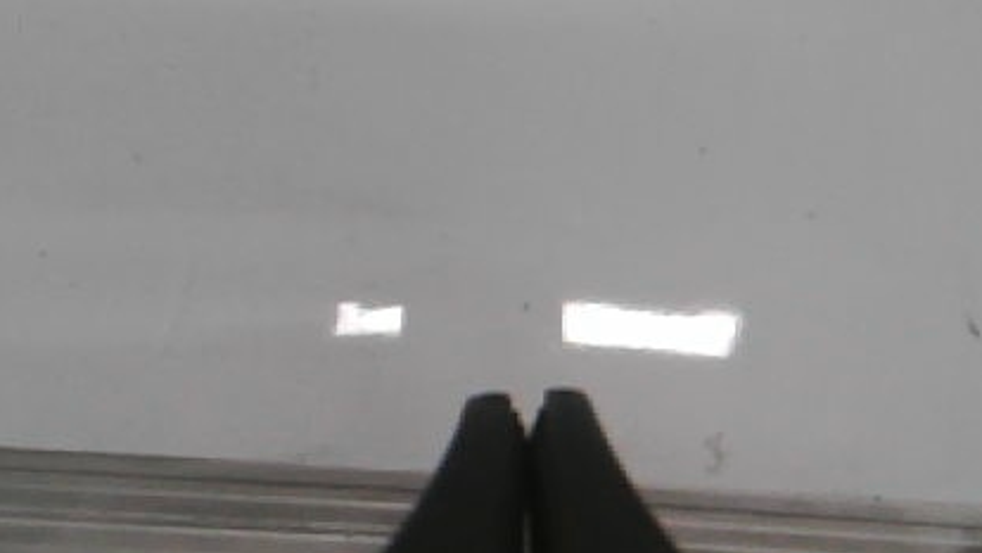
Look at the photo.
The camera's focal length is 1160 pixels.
To line the gripper up with the board seen at (477, 43) in its own frame, it must move 3 cm up.
To line the gripper up with the rail seen at (952, 551), it needs to move 6 cm right.
Along the gripper's pointing direction, the rail seen at (952, 551) lies ahead of the fingertips by 3 cm.
